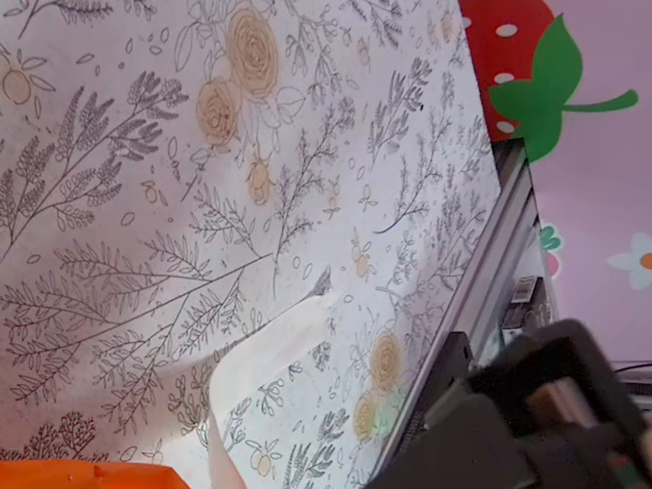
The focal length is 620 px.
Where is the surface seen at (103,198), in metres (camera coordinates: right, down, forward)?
(-0.087, -0.017, 0.233)

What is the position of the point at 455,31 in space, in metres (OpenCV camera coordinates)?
(0.085, -0.139, 0.529)

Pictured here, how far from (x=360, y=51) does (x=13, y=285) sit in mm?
271

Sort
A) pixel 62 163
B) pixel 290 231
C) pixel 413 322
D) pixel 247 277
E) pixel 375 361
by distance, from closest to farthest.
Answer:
pixel 62 163, pixel 247 277, pixel 290 231, pixel 375 361, pixel 413 322

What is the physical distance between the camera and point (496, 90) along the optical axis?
0.636m

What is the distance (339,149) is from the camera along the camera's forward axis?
385 mm

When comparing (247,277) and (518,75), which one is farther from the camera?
(518,75)

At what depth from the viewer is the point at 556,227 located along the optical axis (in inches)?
27.31

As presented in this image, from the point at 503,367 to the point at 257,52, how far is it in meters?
0.215

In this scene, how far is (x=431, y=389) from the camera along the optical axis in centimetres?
46.8

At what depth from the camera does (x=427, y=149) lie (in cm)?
48.4

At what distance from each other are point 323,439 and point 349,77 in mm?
197

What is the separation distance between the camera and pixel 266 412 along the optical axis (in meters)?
0.313

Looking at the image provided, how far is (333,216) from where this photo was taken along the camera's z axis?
14.77 inches

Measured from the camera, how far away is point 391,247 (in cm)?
43.6

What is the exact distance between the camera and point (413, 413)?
450 mm

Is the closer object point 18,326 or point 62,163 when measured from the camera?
point 18,326

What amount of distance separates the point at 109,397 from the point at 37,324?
0.043 metres

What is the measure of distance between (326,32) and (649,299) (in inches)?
18.71

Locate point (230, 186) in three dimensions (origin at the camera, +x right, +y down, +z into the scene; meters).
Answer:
(-0.047, -0.024, 0.299)

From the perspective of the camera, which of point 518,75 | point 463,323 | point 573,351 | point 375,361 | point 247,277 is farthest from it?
point 518,75

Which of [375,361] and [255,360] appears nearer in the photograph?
[255,360]

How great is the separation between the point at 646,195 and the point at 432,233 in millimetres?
250
